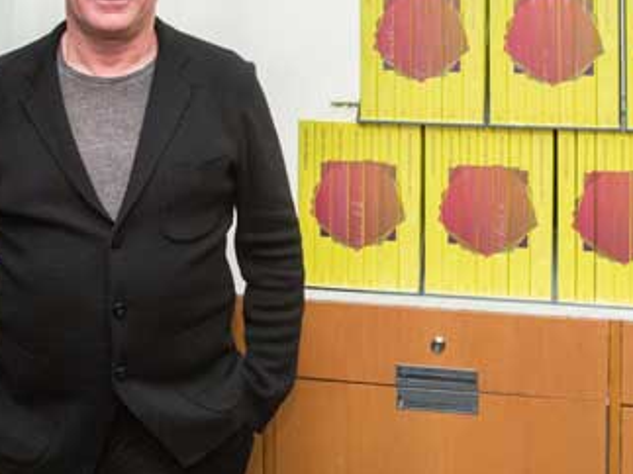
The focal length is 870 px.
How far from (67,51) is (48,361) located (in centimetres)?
52

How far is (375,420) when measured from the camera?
1649 mm

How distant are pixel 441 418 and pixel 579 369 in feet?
0.87

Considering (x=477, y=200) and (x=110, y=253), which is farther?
(x=477, y=200)

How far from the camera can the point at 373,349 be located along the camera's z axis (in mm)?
1635

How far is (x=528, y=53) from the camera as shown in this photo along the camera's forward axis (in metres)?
1.56

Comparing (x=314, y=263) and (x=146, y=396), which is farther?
(x=314, y=263)

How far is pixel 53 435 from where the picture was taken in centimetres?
141

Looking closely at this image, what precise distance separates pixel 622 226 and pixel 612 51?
316 mm

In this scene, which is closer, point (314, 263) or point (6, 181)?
point (6, 181)

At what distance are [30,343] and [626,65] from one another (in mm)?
1127

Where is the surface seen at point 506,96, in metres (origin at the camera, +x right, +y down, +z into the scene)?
(0.35, -0.26, 1.58)

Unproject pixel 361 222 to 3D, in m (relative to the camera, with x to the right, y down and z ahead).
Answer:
(0.09, -0.03, 1.67)

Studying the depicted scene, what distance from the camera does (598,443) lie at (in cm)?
154

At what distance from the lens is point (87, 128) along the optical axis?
143 cm

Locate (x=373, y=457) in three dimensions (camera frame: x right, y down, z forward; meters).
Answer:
(0.11, 0.42, 1.66)

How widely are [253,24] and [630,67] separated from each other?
1.01 meters

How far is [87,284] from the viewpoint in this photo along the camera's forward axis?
54.5 inches

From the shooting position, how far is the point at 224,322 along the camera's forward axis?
150cm

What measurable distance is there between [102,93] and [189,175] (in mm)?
207

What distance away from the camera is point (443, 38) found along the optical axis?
1587 millimetres
